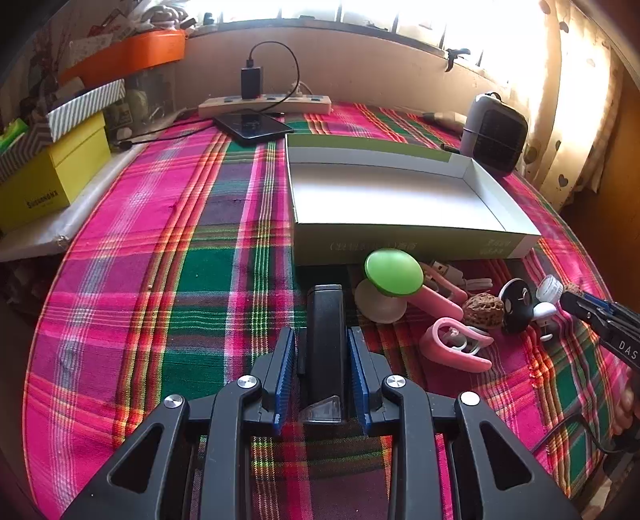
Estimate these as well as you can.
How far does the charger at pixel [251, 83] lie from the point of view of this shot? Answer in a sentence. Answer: Seen from the camera, the charger at pixel [251, 83] lies at a depth of 34.7 centimeters.
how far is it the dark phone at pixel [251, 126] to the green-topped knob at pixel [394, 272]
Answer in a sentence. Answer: The 3D distance between the dark phone at pixel [251, 126] and the green-topped knob at pixel [394, 272] comes to 30.2 centimeters.
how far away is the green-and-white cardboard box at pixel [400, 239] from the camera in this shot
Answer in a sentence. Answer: The green-and-white cardboard box at pixel [400, 239] appears at a camera distance of 14.9 centimeters.
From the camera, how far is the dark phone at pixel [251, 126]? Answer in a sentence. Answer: The camera sees the dark phone at pixel [251, 126] at a depth of 29.8 centimeters.
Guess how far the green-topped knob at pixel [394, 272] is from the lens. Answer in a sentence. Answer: The depth of the green-topped knob at pixel [394, 272] is 12.6 centimeters.
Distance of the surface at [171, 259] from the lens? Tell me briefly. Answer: The surface at [171, 259] is at a depth of 15.4 centimeters.
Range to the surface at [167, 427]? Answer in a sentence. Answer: Seen from the camera, the surface at [167, 427] lies at a depth of 5.0 centimeters.
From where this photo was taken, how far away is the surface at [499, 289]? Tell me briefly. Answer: The depth of the surface at [499, 289] is 16.7 centimeters.
